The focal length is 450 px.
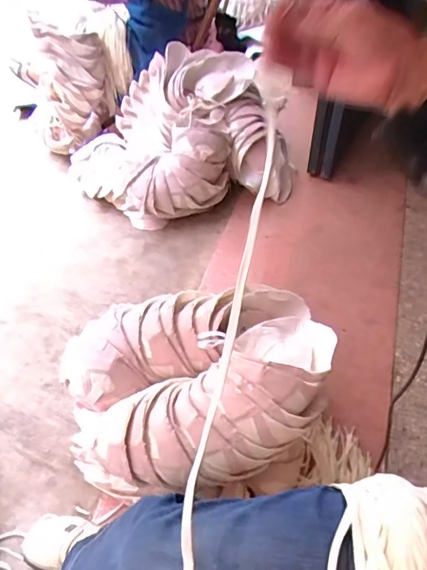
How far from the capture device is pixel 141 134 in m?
1.415

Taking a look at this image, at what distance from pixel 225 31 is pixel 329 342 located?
1.364 meters

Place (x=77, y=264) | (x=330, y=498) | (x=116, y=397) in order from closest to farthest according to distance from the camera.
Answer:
(x=330, y=498) < (x=116, y=397) < (x=77, y=264)

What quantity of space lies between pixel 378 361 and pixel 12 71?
200.1 cm

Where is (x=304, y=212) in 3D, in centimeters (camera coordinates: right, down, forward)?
(29.0, -23.1, 144.8)

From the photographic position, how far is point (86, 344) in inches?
30.69

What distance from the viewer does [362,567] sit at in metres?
0.373

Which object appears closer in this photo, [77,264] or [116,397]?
[116,397]

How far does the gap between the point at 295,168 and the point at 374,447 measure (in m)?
1.023

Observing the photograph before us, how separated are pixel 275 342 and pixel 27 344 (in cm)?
66.2

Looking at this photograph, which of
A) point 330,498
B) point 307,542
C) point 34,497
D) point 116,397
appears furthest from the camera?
point 34,497

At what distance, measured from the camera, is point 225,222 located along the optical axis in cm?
145.9

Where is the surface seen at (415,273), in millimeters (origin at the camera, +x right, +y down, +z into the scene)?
(557, -32, 1253)

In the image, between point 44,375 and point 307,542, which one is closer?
point 307,542

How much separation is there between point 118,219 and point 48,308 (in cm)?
39.7

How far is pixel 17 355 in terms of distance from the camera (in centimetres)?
112.7

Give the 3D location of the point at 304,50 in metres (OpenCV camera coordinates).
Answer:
(0.076, -0.197, 0.381)

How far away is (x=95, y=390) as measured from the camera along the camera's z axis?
72.4 cm

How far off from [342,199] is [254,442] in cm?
102.9

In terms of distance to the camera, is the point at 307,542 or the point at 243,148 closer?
the point at 307,542

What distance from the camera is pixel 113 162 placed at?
1382 millimetres

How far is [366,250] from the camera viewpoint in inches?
51.95

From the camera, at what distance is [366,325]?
3.675 ft
